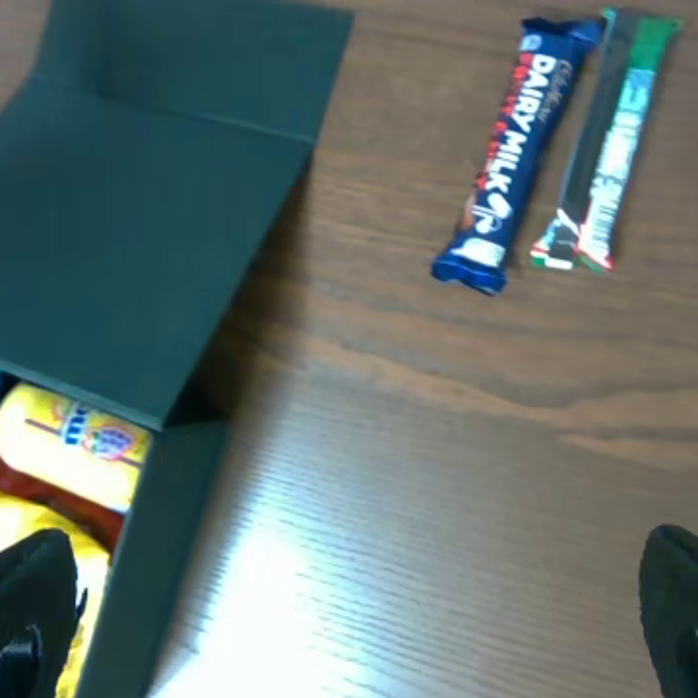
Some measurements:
Input: As pictured, are the gripper fingers to the right or the left of the dark Eclipse box located at (59, 270)?
Output: right
Input: Hey, if I nudge the gripper 10 cm forward, are the fingertips going to end up short of the dark Eclipse box located at (59, 270)? Reply YES or NO.
Output: YES
